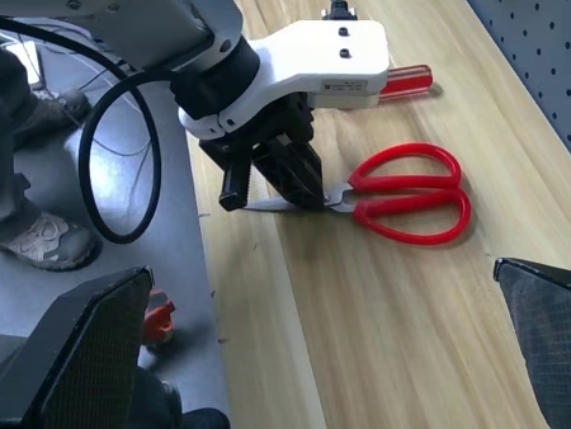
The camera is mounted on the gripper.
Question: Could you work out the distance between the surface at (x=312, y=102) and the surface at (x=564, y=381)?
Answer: around 22 cm

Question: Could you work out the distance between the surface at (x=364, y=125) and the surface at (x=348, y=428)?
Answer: around 24 cm

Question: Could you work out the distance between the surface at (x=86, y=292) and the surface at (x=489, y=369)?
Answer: around 27 cm

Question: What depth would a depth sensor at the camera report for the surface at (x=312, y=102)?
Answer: around 28 cm

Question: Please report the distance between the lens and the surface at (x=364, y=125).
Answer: around 41 cm

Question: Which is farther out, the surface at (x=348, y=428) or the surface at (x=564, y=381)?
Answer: the surface at (x=348, y=428)

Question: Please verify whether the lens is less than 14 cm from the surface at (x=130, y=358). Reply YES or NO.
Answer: YES

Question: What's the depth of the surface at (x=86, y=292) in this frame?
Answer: around 8 cm

